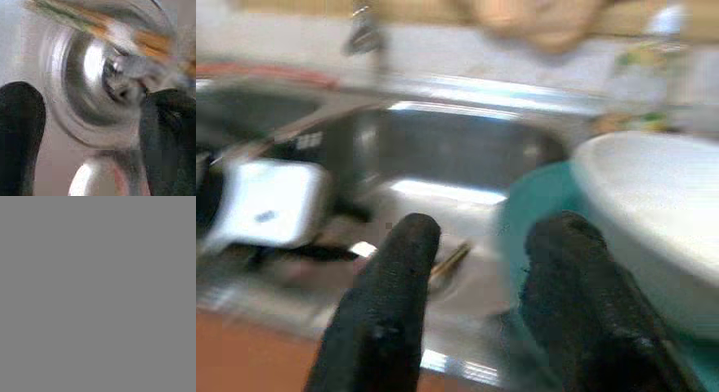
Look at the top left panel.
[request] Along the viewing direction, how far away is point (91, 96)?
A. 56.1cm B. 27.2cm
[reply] B. 27.2cm
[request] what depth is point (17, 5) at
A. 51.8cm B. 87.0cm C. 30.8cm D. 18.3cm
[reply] C. 30.8cm
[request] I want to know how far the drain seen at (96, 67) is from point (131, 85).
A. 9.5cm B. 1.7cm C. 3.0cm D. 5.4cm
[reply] C. 3.0cm
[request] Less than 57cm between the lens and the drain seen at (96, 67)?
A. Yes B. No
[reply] A. Yes
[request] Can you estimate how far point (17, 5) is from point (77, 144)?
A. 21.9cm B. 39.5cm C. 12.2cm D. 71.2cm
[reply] C. 12.2cm
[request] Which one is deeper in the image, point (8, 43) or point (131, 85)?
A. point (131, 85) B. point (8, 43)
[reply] B. point (8, 43)
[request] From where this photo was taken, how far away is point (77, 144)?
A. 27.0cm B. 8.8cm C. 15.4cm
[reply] A. 27.0cm
